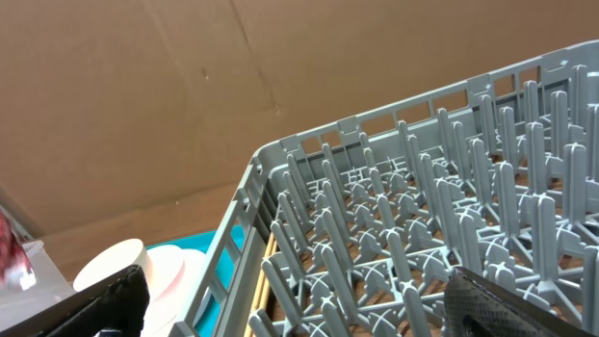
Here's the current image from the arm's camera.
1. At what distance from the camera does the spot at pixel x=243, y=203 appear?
0.38 m
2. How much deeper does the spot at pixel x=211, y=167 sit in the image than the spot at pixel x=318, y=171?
0.17 m
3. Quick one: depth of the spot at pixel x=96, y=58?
0.59 m
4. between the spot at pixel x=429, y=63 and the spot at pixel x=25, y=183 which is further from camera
The spot at pixel x=25, y=183
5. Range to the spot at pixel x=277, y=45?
0.54 m
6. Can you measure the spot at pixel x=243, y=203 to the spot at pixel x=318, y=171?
0.16 m
